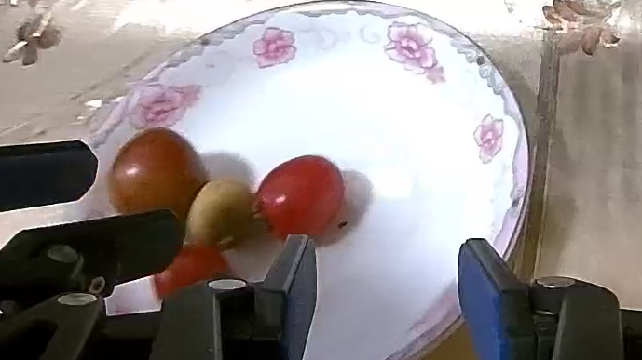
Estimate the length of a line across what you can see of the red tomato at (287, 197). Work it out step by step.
Real size ≈ 3.1 cm
Edges: (255, 199), (343, 194)
Size in pixels = √((343 - 255)² + (199 - 194)²) = 88 px
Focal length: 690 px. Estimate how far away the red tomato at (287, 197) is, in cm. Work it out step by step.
Depth = focal length · real size / size in pixels = 690 · 3.1 / 88 = 24.3 cm
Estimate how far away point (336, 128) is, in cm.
28.4
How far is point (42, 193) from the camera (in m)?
0.178
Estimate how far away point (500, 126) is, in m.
0.241
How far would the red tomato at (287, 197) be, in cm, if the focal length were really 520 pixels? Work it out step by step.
Depth = focal length · real size / size in pixels = 520 · 3.1 / 88 = 18.3 cm
